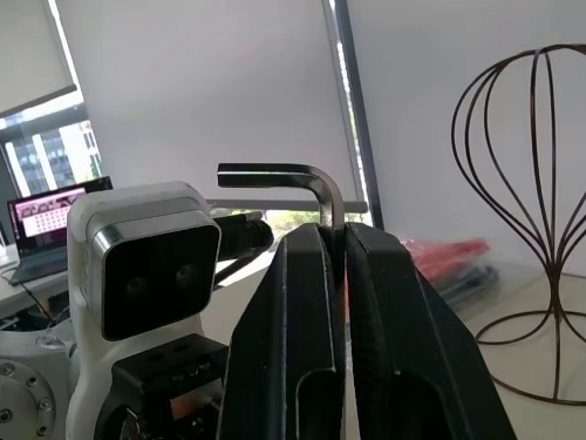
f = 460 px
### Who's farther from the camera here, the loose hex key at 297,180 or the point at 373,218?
the point at 373,218

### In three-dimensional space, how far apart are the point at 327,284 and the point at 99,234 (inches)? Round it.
about 4 in

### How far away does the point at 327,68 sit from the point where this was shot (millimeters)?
about 943 mm

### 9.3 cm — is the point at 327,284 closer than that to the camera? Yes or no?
yes

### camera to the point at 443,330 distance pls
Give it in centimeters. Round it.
about 7 cm

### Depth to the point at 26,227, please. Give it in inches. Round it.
about 51 in

